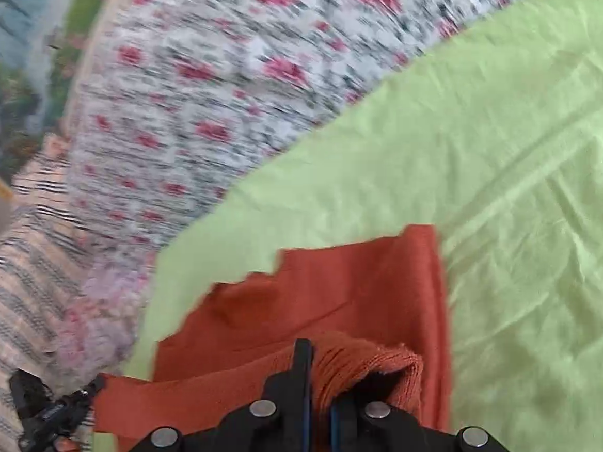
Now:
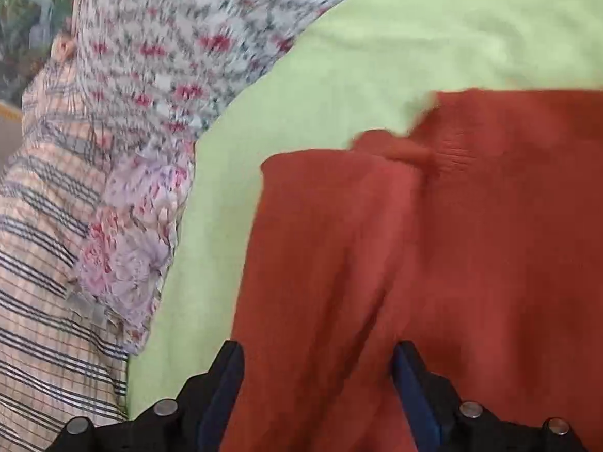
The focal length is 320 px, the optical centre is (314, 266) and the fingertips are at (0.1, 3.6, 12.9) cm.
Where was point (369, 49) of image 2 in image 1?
[264, 210]
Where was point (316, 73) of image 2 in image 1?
[235, 222]
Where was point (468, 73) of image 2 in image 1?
[305, 235]
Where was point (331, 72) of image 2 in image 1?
[243, 224]
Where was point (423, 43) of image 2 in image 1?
[290, 210]
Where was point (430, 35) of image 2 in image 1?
[294, 205]
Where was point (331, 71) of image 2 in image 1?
[243, 223]
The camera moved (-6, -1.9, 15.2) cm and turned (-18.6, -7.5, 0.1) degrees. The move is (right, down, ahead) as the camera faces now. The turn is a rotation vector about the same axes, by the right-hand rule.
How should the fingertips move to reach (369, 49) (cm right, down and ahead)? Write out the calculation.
Match in image 1: (264, 210)
Lens distortion: too large to triangulate
Estimated depth ~ 21.7 cm
Right of the camera ~ 4.6 cm
Down from the camera ~ -18.0 cm
Offset = (right, down, depth) - fingertips = (4.6, -18.0, 21.7) - (0.1, 3.6, 12.9) = (4.5, -21.6, 8.8) cm
Would the fingertips close on that exact spot? no
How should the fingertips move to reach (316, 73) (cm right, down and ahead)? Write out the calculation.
Match in image 1: (235, 222)
Lens distortion: too large to triangulate
Estimated depth ~ 26.7 cm
Right of the camera ~ 0.2 cm
Down from the camera ~ -18.6 cm
Offset = (right, down, depth) - fingertips = (0.2, -18.6, 26.7) - (0.1, 3.6, 12.9) = (0.1, -22.2, 13.8) cm
Would the fingertips close on that exact spot? no
